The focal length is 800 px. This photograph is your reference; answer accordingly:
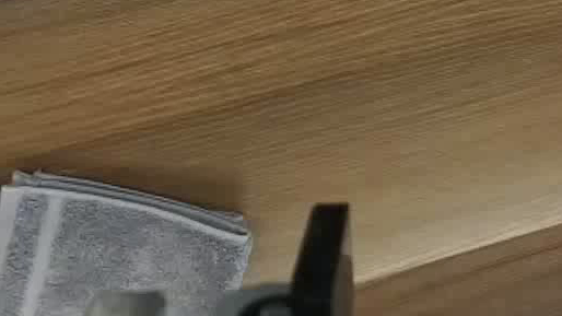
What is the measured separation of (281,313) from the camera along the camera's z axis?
0.381ft

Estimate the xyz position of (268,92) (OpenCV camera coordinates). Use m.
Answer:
(-0.007, -0.044, 0.548)

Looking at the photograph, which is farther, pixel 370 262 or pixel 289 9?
pixel 370 262

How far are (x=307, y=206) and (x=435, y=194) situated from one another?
95 mm

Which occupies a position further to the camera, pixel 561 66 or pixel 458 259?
pixel 458 259

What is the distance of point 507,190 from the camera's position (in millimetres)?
591

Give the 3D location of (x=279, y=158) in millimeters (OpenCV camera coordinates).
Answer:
(0, 0, 569)

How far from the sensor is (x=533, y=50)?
0.543 meters

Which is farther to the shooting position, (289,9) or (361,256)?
(361,256)

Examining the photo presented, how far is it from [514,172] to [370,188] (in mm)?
110

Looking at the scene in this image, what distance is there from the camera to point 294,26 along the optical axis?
1.738 ft

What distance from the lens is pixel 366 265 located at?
611 millimetres

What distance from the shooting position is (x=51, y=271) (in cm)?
57.9

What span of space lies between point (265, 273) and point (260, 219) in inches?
1.83

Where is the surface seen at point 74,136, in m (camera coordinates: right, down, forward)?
(-0.130, -0.014, 0.554)

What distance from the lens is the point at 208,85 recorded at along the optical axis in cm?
54.4

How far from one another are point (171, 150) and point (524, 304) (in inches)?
12.05

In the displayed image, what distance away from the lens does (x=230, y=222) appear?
56.2cm

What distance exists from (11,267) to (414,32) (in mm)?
311

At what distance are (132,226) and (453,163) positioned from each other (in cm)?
22.5

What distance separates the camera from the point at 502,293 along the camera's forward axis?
2.067 feet
